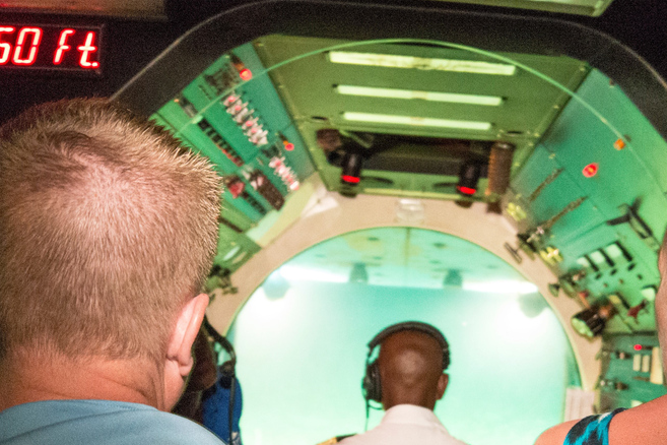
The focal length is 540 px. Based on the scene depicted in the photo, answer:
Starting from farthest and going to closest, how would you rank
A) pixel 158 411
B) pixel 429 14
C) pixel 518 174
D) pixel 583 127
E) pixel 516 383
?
pixel 516 383
pixel 518 174
pixel 583 127
pixel 429 14
pixel 158 411

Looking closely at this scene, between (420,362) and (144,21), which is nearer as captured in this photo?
(144,21)

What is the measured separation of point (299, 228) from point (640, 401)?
2934mm

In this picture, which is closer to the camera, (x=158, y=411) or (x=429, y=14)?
(x=158, y=411)

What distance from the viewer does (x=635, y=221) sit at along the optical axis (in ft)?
10.3

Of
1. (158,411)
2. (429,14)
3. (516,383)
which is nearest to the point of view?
(158,411)

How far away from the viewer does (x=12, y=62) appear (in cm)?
194

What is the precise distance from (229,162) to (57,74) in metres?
1.63

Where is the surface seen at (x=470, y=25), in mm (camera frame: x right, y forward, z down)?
(485, 1933, -695)

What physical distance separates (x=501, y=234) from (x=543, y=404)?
1.65 m

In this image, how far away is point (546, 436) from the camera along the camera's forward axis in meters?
1.10

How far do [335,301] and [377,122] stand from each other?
2193mm

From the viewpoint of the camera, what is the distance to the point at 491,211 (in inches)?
185

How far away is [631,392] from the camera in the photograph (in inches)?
153

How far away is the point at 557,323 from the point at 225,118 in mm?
3566

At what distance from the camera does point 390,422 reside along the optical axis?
2.28 meters

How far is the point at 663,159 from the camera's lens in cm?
218

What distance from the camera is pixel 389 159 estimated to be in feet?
13.5

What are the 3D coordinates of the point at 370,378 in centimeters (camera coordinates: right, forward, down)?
(18, 269, 78)

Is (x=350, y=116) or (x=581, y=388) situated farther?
(x=581, y=388)

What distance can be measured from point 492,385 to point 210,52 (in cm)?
414

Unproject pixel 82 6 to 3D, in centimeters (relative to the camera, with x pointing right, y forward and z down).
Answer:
(-90, 196, -77)

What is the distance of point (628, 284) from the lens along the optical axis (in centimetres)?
374
